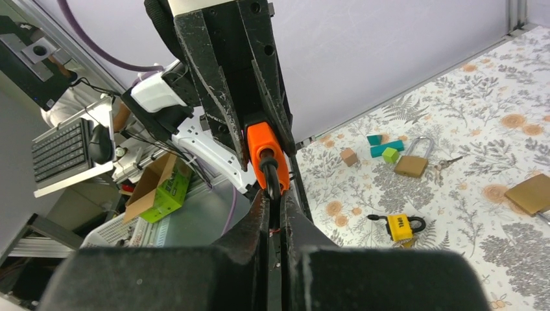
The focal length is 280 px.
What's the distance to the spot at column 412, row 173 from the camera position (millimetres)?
586 mm
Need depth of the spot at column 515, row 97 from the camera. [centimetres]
59.5 cm
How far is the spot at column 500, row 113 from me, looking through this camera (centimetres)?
58.9 cm
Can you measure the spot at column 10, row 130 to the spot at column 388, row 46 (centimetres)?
228.3 cm
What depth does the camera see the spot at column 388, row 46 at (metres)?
0.783 m
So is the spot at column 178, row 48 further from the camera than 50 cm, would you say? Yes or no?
no
